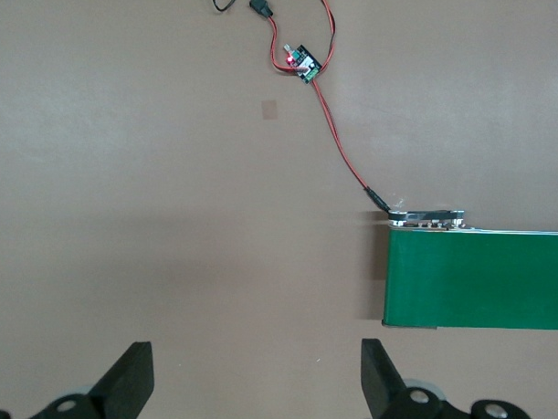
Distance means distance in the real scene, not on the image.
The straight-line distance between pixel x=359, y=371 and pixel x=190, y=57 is 23.7 inches.
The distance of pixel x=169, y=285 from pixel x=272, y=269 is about 7.1 inches.
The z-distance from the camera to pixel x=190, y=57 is 22.1 inches.
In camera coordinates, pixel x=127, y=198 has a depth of 23.4 inches.
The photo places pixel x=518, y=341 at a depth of 23.6 inches.
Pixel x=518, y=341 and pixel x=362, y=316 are 10.8 inches apart.
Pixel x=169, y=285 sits 24.1 inches from the camera.
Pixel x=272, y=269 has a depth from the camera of 23.7 inches.
